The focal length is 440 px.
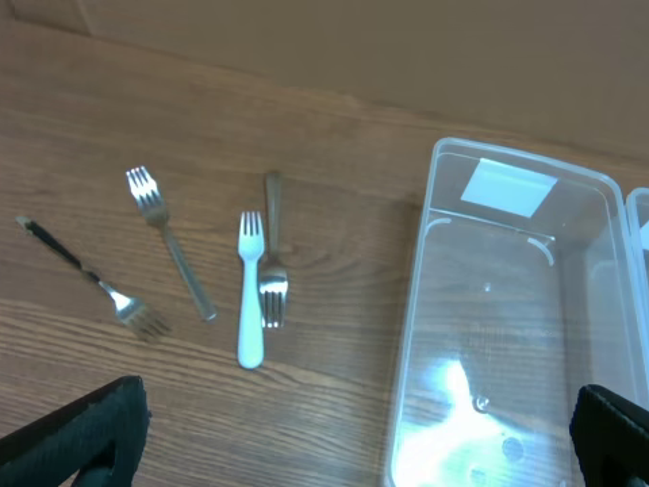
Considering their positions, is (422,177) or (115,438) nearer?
(115,438)

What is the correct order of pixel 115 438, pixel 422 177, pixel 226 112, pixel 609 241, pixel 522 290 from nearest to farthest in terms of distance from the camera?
pixel 115 438 → pixel 609 241 → pixel 522 290 → pixel 422 177 → pixel 226 112

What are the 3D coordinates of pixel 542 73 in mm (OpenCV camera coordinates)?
(260, -202, 500)

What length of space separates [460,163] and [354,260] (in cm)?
14.4

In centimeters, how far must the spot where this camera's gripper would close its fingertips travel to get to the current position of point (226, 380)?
31.0

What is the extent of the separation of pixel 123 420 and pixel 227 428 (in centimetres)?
29.5

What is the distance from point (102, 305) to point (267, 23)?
369mm

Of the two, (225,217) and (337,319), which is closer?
(337,319)

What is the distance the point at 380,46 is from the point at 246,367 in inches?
15.53

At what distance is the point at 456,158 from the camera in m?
0.42

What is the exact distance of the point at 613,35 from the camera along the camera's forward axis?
445 mm

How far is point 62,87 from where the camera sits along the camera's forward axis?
0.56 m

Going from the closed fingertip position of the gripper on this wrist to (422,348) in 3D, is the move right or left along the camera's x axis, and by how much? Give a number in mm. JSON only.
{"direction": "right", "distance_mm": 85}

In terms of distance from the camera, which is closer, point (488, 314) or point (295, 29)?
point (488, 314)

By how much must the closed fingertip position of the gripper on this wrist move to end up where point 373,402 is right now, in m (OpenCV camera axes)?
(0.036, 0.103, 0.281)

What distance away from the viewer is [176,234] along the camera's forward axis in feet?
1.50

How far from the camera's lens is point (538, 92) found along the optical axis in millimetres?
521

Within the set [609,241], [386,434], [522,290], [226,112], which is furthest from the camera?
[226,112]

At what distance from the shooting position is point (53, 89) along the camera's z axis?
21.94 inches

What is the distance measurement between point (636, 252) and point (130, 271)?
46.0cm

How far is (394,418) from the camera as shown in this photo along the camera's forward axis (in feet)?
1.14

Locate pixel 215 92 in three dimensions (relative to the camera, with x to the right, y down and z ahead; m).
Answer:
(-0.138, -0.193, 0.575)

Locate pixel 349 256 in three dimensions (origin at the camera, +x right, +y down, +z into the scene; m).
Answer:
(0.027, 0.013, 0.454)

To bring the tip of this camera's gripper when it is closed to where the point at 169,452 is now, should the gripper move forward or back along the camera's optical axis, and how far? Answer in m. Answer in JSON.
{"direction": "forward", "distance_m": 0.254}

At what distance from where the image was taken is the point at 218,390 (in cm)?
37.5

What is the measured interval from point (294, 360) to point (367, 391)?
2.74 inches

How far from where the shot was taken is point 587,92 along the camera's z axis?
1.656 ft
